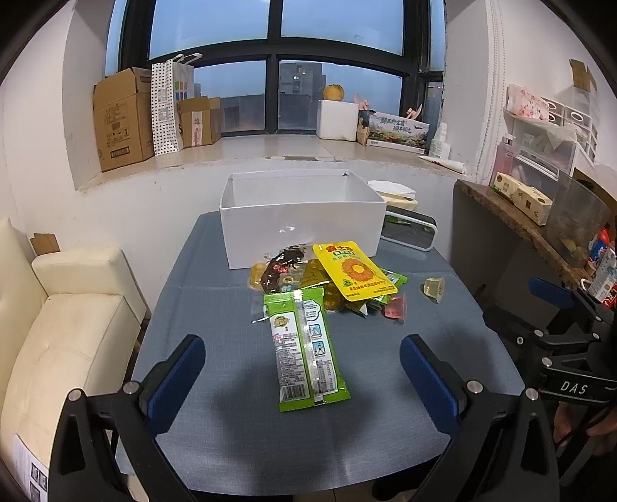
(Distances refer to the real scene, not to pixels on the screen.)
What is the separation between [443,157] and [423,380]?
100.0 cm

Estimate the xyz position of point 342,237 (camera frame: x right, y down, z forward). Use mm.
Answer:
(68, -53, 417)

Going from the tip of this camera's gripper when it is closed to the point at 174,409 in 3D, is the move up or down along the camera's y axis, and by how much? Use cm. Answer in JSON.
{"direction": "down", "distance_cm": 2.0}

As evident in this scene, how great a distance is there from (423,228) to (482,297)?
44.21 inches

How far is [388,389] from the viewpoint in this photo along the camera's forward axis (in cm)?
24.9

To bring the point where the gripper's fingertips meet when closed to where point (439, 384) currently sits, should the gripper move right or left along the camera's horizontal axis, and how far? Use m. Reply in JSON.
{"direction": "right", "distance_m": 0.049}

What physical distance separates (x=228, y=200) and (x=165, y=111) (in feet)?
2.04

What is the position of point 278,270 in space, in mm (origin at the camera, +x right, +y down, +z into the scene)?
(-38, 4, 355)

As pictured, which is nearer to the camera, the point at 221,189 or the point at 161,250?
the point at 221,189

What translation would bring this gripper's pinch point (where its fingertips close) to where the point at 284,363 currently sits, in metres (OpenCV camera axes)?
(-0.022, 0.073, 0.122)

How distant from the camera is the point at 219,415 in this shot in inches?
8.44

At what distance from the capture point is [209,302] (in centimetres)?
34.8

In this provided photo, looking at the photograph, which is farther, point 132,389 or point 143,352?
point 143,352

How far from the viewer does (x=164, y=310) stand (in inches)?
12.81

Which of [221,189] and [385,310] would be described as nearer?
[385,310]

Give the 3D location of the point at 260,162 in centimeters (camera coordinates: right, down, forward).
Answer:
(-12.0, -28.7, 59.6)

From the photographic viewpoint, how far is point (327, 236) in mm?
409

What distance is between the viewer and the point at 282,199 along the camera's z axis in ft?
1.83

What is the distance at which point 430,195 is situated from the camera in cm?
71.5

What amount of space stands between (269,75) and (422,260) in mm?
1046

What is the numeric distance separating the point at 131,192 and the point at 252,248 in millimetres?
527

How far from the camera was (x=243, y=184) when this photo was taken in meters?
0.51

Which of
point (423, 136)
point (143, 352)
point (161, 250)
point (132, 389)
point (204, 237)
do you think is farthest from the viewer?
point (423, 136)

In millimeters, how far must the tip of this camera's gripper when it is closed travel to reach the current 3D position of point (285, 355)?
146

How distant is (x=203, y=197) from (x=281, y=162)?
250mm

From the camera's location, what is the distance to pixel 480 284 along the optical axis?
1.08 m

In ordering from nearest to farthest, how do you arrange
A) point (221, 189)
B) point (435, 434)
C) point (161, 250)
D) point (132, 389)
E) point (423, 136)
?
1. point (132, 389)
2. point (435, 434)
3. point (221, 189)
4. point (161, 250)
5. point (423, 136)
